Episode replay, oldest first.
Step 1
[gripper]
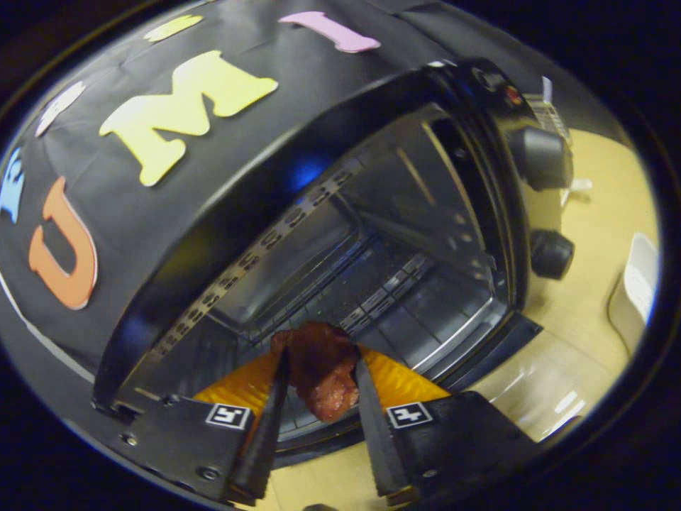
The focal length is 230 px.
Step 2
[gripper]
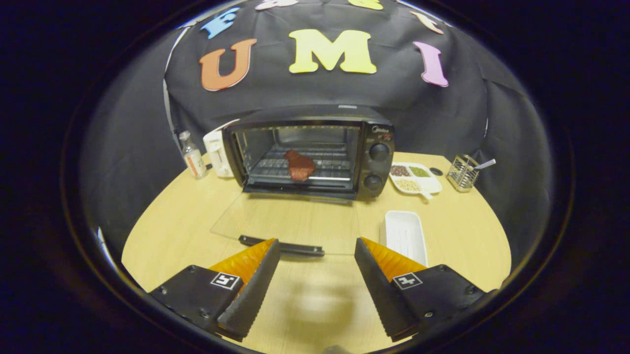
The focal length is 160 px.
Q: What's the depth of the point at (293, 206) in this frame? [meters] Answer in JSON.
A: {"value_m": 0.346}
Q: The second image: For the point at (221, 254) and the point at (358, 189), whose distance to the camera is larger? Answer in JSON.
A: {"value": "point at (358, 189)"}
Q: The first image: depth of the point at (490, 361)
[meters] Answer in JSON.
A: {"value_m": 0.110}
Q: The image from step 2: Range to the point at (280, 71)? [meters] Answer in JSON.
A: {"value_m": 0.485}
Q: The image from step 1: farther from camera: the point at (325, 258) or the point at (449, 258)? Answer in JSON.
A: {"value": "point at (325, 258)"}
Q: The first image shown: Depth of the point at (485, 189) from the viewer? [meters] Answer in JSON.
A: {"value_m": 0.082}
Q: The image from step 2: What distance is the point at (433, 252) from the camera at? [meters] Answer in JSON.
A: {"value_m": 0.203}
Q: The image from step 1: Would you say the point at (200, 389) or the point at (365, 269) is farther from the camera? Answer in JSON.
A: {"value": "point at (365, 269)"}
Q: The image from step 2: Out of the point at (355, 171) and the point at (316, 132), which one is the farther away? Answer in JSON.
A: {"value": "point at (316, 132)"}
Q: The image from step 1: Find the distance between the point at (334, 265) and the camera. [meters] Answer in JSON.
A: {"value_m": 0.274}
